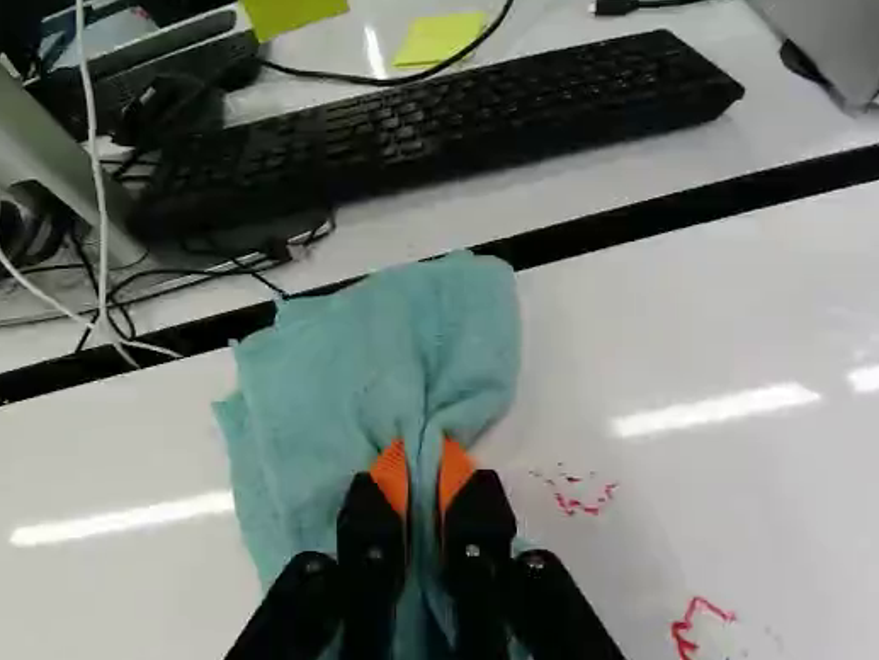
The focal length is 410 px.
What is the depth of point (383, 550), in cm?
12.5
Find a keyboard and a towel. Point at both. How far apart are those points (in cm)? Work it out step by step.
Keyboard: pixel (456, 126), depth ≈ 28.6 cm
Towel: pixel (356, 366), depth ≈ 21.2 cm
Gap in the image plane ≈ 18.4 cm
Depth gap = 28.6 - 21.2 = 7.4 cm
Total distance = sqrt(gap in the image plane^2 + depth gap^2) = sqrt(18.4^2 + 7.4^2) = 19.8 cm
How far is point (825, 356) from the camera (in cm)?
20.1
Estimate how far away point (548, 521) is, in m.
0.191
